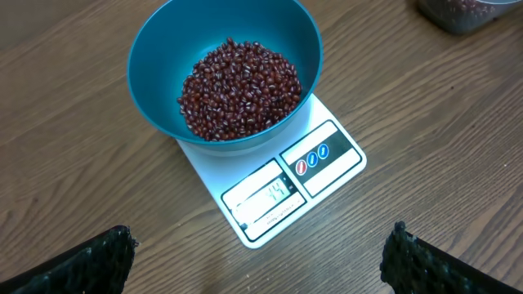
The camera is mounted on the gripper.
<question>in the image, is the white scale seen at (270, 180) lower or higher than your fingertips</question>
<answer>Higher.</answer>
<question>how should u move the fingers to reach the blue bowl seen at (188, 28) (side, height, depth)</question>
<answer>Left 77 mm, then up 63 mm, then forward 230 mm.</answer>
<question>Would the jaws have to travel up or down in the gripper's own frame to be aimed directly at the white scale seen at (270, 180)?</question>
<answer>Down.</answer>
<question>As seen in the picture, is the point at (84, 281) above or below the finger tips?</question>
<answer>Below.</answer>
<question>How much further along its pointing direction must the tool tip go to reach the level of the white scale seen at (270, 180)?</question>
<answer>155 mm.</answer>
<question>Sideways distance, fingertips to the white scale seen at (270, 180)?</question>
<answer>Right 8 mm.</answer>
